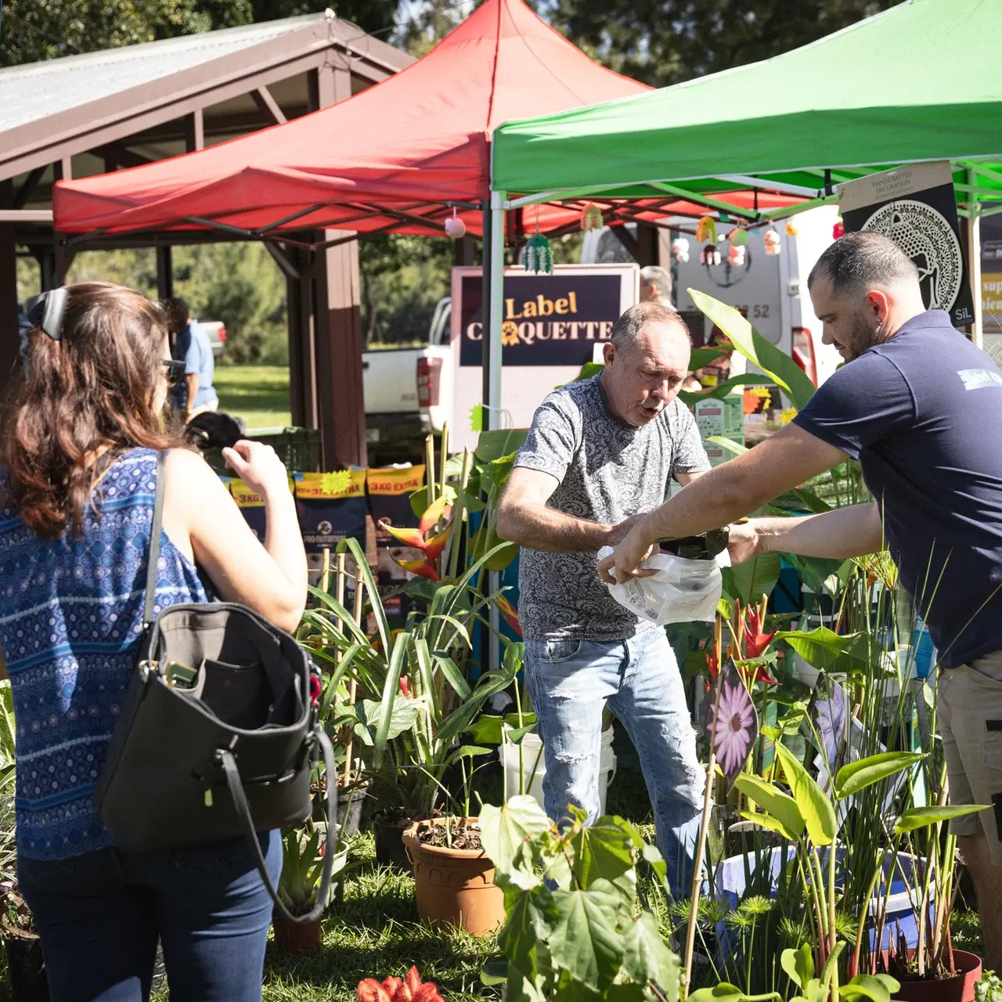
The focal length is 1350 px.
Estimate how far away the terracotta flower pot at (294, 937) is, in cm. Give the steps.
Endpoints: (274, 937), (321, 937)
True size: about 12.8 cm
Size in the image = 321 - 274 = 47 px
Distance from the camera = focal length * true size / size in the image = 1350 * 12.8 / 47 = 367.7 cm
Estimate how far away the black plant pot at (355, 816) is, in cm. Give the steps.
Endpoints: (349, 787), (344, 839)
True size: about 15.9 cm
Size in the image = sqrt((349 - 344)^2 + (839 - 787)^2) = 52 px
Distance from the camera = focal length * true size / size in the image = 1350 * 15.9 / 52 = 412.8 cm
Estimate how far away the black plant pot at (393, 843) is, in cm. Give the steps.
Endpoints: (392, 810), (391, 867)
True size: about 17.5 cm
Size in the image = sqrt((392 - 391)^2 + (867 - 810)^2) = 57 px
Distance from the camera = focal length * true size / size in the image = 1350 * 17.5 / 57 = 414.5 cm
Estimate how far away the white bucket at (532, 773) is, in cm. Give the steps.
Endpoints: (502, 767), (615, 767)
True size: about 33.3 cm
Size in the image = 615 - 502 = 113 px
Distance from the camera = focal length * true size / size in the image = 1350 * 33.3 / 113 = 397.8 cm
